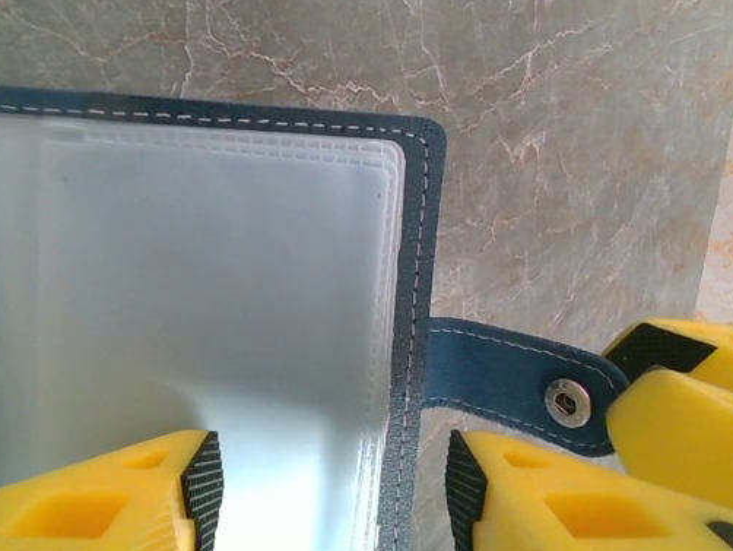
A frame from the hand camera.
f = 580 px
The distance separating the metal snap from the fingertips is 54 millimeters.
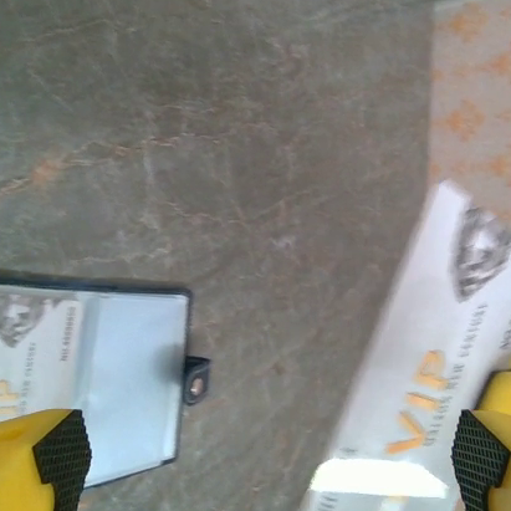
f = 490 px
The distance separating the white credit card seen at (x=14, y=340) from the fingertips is 156 millimeters.
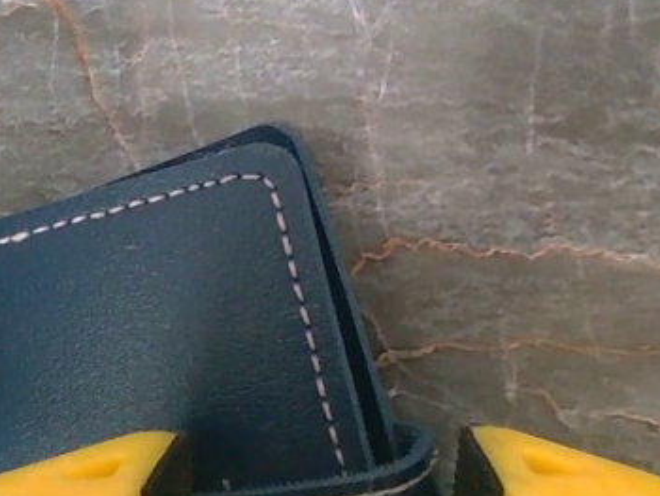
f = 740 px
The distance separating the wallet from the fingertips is 28 millimeters.
